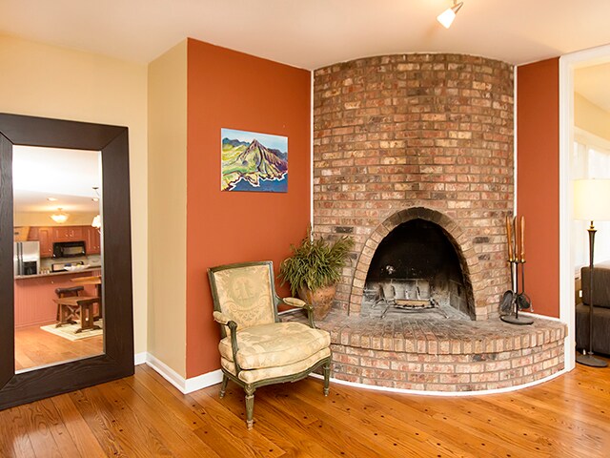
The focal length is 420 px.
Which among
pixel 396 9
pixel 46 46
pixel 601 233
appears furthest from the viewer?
pixel 601 233

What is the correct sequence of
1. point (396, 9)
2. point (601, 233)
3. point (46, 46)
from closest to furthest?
point (396, 9) → point (46, 46) → point (601, 233)

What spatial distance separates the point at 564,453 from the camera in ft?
7.73

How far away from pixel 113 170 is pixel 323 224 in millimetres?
1891

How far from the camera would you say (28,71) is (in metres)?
3.13

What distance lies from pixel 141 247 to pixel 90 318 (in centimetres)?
71

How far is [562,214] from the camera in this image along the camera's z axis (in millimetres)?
3549

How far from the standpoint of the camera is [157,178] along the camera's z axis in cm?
357

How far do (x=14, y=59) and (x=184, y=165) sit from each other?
1.44 metres

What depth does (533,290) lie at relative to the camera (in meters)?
3.74

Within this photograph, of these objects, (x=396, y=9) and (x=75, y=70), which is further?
(x=75, y=70)

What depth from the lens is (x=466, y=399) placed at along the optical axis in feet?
10.0

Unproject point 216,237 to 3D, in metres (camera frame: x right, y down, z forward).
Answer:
(-0.71, 0.06, 3.34)

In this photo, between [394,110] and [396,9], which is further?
[394,110]

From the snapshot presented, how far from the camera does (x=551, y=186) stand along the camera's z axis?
3602 mm

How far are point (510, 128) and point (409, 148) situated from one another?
0.99m

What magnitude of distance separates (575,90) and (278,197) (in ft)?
11.7

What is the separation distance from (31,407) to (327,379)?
212 cm

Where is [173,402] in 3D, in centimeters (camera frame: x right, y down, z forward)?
(-95, 126, 303)

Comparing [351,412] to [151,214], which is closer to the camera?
[351,412]

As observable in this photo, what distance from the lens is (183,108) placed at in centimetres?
319

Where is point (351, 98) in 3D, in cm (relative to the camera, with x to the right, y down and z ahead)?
(42, -117, 374)

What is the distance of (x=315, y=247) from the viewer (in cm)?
362
